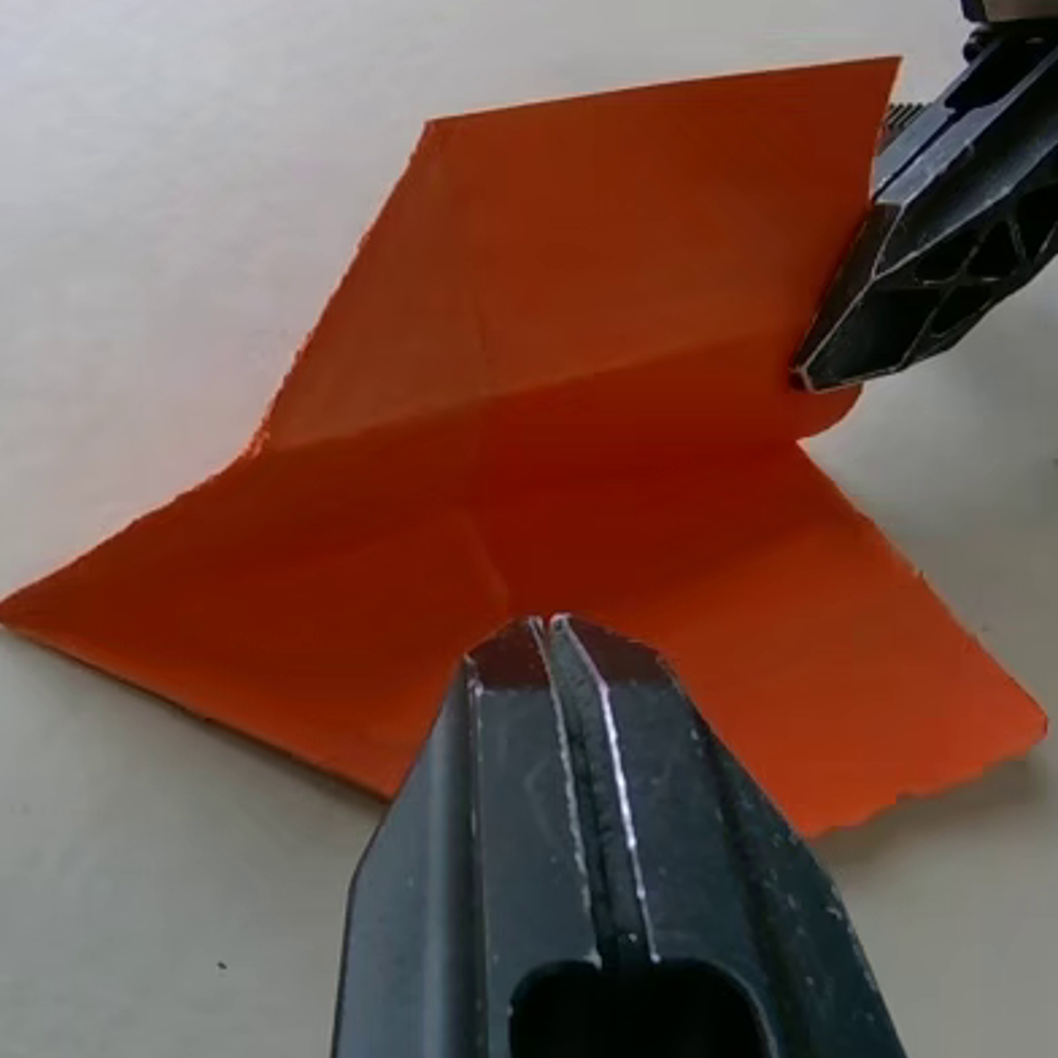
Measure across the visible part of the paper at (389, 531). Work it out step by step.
Actual span: about 13.8 cm
Edge pixels: (0, 622), (802, 436)
Apparent span = sqrt((802 - 0)^2 + (622 - 436)^2) = 823 px
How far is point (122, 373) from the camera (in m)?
0.183
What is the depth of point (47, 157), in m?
0.211
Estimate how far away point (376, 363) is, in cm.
13.6
